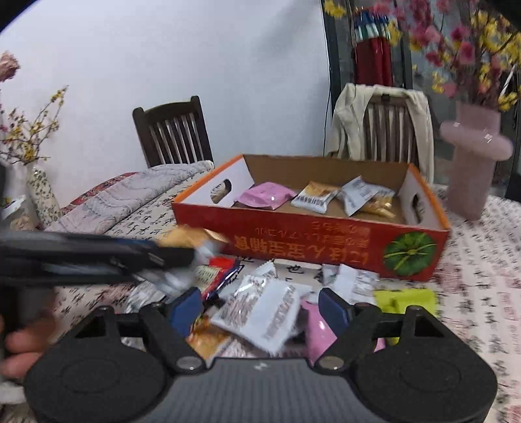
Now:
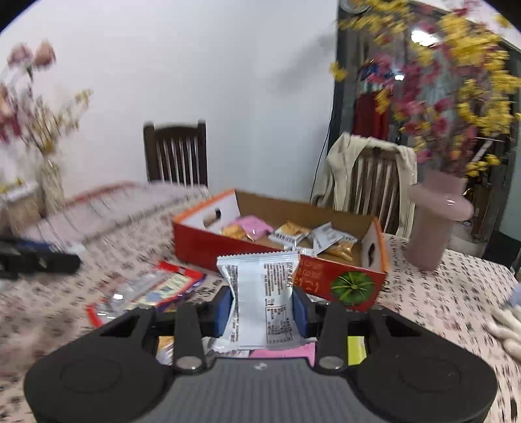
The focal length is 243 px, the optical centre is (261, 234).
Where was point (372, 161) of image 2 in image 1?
[382, 109]
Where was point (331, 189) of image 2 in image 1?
[344, 144]
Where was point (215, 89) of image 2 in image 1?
[202, 62]
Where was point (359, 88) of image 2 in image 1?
[355, 36]
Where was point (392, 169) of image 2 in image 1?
[405, 115]
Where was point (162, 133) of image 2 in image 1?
[154, 117]
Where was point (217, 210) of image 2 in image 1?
[226, 181]
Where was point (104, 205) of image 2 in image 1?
[100, 202]
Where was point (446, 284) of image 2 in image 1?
[495, 234]
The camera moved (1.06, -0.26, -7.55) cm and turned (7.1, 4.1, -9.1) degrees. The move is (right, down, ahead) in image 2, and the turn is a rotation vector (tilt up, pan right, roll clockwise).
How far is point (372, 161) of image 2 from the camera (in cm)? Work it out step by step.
In image 1: (382, 109)
Lens distortion: too large to triangulate
Depth ≈ 109.7 cm
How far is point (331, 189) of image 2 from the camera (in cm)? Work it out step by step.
In image 1: (344, 144)
Lens distortion: too large to triangulate
Depth ≈ 116.3 cm
